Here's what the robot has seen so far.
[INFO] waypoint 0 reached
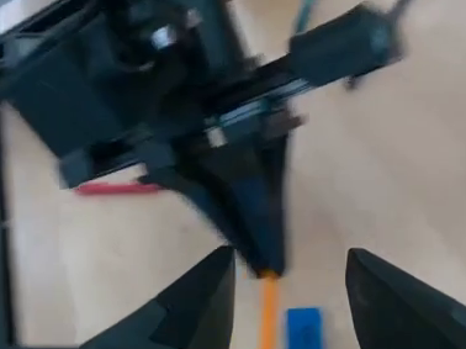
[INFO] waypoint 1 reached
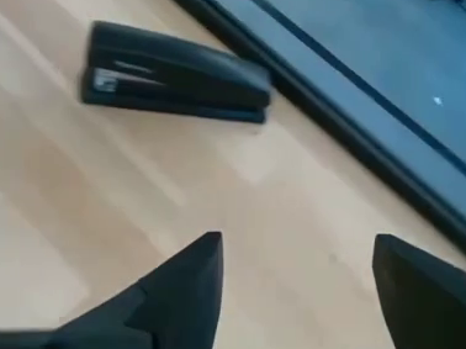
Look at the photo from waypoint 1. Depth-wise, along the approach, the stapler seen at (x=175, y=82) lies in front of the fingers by 22.5 cm.
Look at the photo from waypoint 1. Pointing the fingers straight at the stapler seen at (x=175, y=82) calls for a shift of 7.3 cm to the left and 2.6 cm up.
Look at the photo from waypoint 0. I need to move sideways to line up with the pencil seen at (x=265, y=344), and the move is 0.5 cm to the left.
